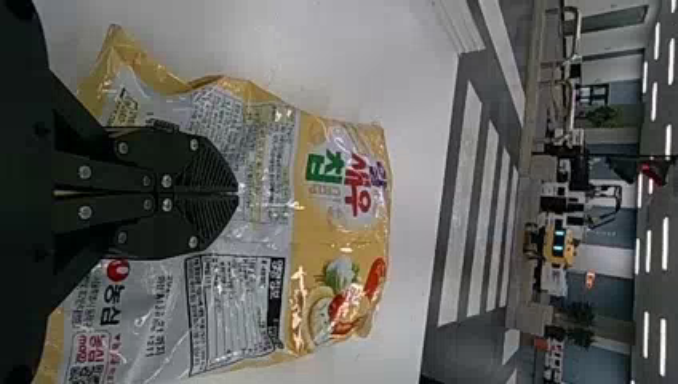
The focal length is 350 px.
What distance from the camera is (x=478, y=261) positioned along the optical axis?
3.972m

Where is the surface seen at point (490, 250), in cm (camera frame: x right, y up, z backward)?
(185.6, -76.4, -441.3)

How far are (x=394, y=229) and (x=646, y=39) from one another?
1313.7cm

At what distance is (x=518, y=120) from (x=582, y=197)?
4.417 meters

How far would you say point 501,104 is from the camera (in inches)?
176.27

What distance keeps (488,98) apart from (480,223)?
1419mm

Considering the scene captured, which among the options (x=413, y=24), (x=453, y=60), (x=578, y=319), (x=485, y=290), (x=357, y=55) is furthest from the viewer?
(x=578, y=319)

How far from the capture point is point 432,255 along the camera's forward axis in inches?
22.79

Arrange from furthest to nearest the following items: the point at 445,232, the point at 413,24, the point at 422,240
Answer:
the point at 445,232 → the point at 422,240 → the point at 413,24

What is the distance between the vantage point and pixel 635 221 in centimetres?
971.6

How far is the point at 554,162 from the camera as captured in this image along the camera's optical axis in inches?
235.26

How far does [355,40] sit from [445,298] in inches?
118.81

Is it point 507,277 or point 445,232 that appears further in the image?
point 507,277

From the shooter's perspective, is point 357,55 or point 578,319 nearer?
point 357,55

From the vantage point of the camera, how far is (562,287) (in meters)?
7.850

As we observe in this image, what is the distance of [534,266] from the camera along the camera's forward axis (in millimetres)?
7593

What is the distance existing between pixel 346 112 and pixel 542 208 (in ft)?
30.114

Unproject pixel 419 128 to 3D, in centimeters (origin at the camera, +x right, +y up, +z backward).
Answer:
(10.9, 8.9, -50.4)

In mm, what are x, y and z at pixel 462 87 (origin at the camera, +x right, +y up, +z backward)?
(1069, 933, -3127)

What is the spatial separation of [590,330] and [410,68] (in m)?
12.635

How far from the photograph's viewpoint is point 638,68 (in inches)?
391.54

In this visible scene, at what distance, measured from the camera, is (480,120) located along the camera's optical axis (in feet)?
12.054

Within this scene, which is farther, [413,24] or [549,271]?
[549,271]
